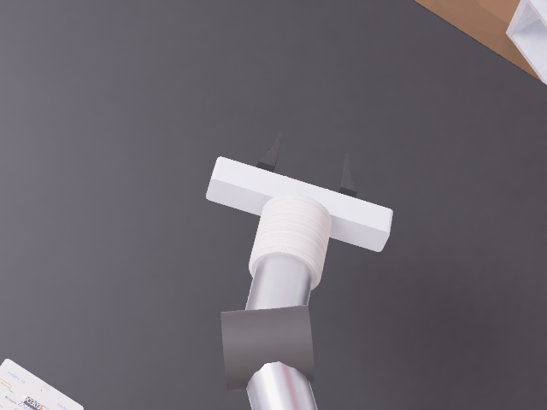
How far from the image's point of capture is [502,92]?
4.077 feet

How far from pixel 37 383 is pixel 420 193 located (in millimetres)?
395

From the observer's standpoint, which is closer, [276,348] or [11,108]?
[276,348]

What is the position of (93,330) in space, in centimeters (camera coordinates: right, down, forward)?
(-16.5, 11.5, 118.2)

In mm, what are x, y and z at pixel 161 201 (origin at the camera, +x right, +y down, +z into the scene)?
(-105, -4, 1214)

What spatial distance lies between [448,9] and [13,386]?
1092mm

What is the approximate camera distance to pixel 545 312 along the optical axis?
118.7 cm

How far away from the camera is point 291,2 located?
126.6 cm

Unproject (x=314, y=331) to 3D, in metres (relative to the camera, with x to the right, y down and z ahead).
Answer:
(0.038, 0.116, 1.182)

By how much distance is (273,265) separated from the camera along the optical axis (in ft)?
3.10

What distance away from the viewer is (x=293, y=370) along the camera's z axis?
0.89 metres

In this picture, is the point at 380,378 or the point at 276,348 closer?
the point at 276,348

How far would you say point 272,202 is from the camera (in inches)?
38.93

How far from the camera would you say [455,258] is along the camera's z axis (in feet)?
3.94

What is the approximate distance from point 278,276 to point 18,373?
13.63 inches

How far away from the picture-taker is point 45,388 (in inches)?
45.95

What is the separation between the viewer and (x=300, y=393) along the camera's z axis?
88.6 centimetres

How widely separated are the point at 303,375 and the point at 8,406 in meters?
0.38

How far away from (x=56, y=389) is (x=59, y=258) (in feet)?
0.40

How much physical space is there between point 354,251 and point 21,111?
0.34m

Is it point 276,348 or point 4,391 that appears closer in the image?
point 276,348
